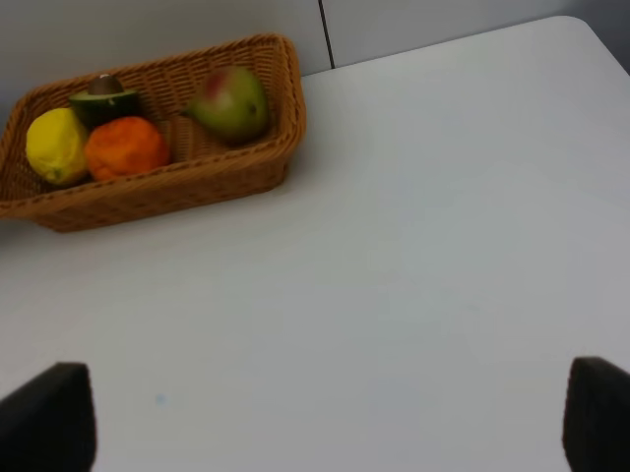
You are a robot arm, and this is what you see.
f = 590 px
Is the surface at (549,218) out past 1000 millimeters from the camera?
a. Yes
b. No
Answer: b
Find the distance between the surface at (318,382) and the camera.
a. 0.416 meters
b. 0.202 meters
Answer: a
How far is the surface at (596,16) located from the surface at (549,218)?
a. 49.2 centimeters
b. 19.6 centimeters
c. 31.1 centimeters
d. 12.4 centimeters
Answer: c
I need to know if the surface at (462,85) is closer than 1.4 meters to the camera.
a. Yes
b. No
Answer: a
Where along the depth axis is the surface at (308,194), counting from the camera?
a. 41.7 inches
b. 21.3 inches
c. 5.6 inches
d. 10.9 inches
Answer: b
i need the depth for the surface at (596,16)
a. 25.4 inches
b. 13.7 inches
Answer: a
